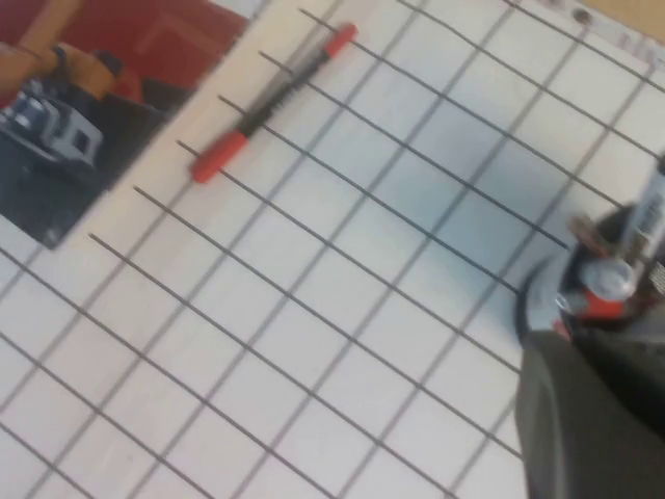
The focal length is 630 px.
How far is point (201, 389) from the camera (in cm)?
37.1
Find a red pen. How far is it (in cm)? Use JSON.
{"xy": [211, 161], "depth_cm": 39.3}
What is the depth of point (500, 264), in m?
0.38
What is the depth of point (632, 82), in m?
0.40
